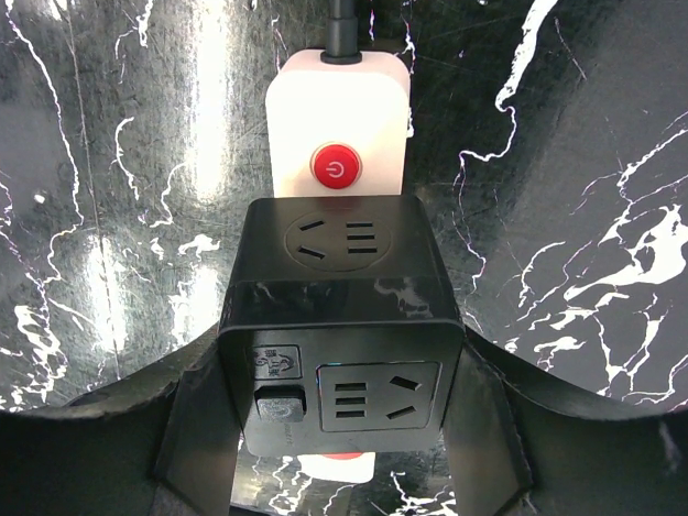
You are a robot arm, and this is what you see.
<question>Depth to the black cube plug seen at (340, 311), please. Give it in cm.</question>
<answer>10.1cm.</answer>
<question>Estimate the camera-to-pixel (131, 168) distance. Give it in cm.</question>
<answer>19.3cm.</answer>
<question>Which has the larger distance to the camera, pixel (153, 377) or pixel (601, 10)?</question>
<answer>Pixel (601, 10).</answer>
